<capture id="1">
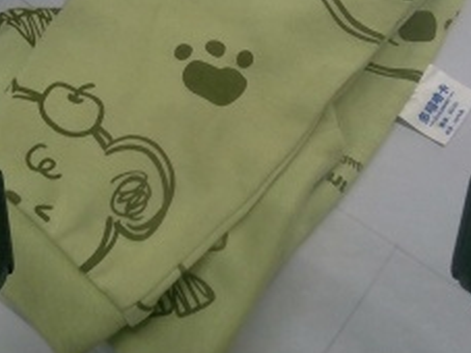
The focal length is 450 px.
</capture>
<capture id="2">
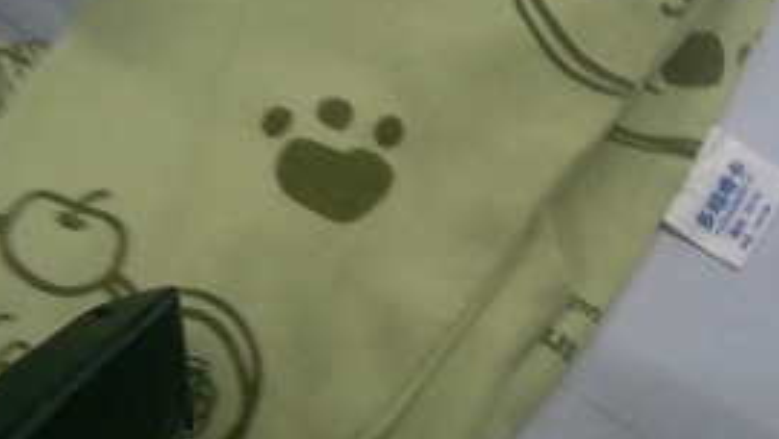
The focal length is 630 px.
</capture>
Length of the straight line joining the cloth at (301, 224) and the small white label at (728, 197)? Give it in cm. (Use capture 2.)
My estimate is 9.2 centimetres.
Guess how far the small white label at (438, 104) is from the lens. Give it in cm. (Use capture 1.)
It's 16.8 centimetres away.
